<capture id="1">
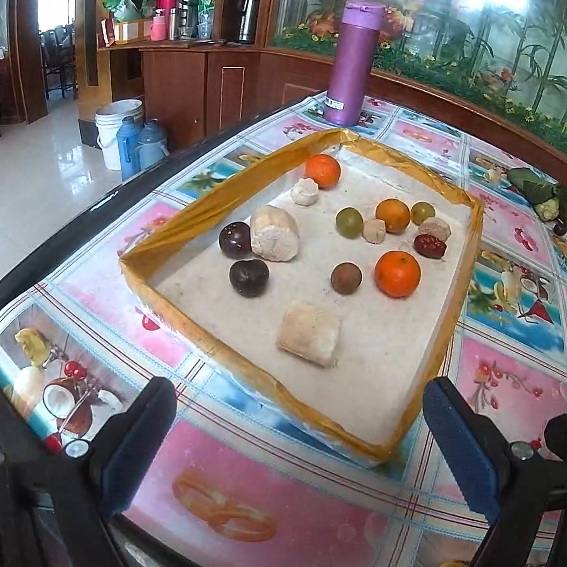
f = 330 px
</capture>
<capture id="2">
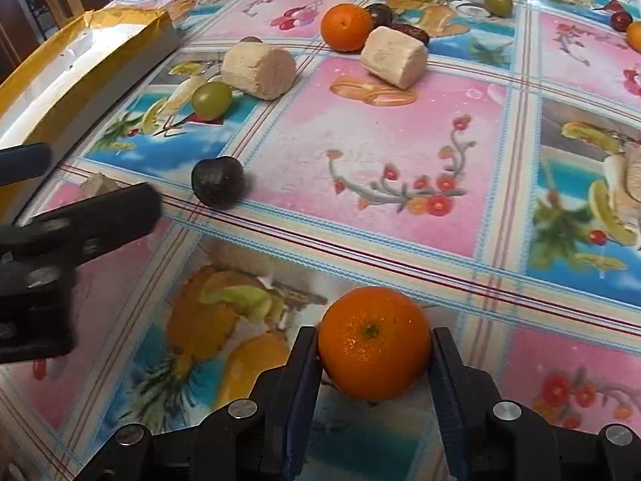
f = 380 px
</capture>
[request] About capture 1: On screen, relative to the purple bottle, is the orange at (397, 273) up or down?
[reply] down
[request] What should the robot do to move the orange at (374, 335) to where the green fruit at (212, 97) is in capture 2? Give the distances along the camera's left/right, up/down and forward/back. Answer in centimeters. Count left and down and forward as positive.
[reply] (+9.5, -11.0, +10.3)
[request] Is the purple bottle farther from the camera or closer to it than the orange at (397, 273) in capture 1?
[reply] farther
